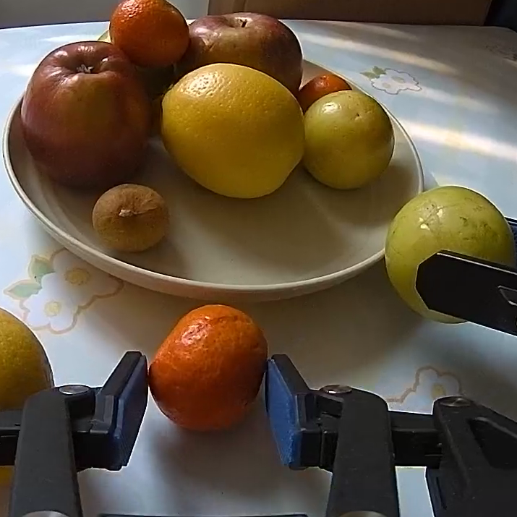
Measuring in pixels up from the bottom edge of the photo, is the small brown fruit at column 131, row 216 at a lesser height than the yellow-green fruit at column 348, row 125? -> yes
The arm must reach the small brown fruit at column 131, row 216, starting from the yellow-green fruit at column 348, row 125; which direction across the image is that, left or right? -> left
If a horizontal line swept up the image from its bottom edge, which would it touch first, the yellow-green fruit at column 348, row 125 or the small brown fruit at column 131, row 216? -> the small brown fruit
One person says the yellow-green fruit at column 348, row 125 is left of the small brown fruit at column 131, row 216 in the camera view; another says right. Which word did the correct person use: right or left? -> right
